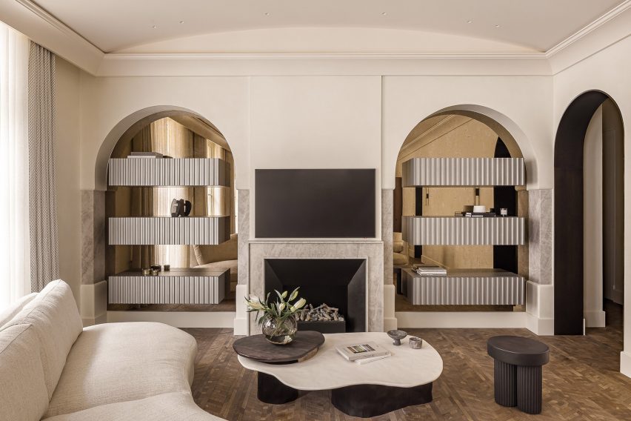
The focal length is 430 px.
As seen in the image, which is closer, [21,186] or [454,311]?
[21,186]

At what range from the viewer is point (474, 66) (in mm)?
4457

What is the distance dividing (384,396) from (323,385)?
0.50 m

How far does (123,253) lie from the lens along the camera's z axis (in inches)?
207

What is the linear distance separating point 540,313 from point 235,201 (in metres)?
6.69

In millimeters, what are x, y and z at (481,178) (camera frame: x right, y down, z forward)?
(1745, -340, 4512)

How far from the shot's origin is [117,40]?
13.8 feet

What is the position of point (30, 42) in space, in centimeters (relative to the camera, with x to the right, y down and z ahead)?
(-243, -143, 365)

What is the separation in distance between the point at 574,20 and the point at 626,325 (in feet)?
8.43

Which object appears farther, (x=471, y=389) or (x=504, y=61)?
(x=504, y=61)

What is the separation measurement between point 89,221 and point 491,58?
177 inches

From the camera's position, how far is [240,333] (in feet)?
14.5

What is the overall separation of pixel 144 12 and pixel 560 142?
4203mm

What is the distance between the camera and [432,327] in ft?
15.3

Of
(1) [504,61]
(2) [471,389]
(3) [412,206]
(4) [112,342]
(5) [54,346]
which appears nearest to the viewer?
(5) [54,346]

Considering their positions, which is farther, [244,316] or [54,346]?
[244,316]

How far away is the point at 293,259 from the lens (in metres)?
4.33

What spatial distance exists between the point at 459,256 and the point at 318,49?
4.79 metres

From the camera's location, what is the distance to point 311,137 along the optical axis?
4.45 m

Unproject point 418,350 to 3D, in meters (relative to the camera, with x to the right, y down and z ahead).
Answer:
(0.72, 0.98, 3.01)

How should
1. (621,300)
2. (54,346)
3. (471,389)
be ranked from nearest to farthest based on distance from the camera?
(54,346) < (471,389) < (621,300)

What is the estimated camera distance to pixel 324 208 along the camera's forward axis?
4398mm

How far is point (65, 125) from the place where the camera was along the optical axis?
14.0ft
